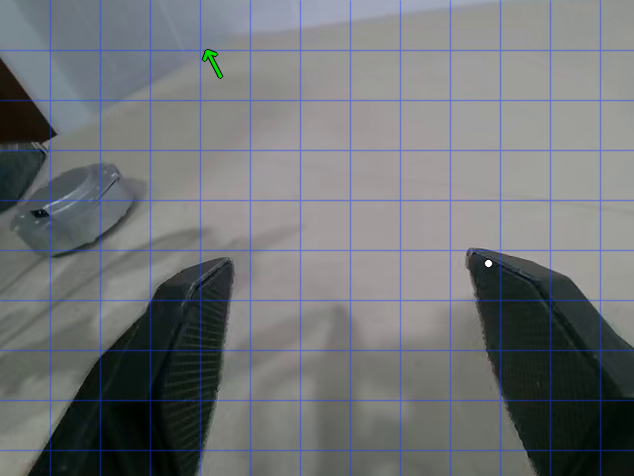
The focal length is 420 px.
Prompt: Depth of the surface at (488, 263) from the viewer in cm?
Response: approximately 9.3 centimetres

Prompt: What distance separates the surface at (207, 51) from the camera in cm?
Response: approximately 79.4 centimetres

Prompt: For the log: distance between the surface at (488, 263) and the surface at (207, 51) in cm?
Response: approximately 82.8 centimetres

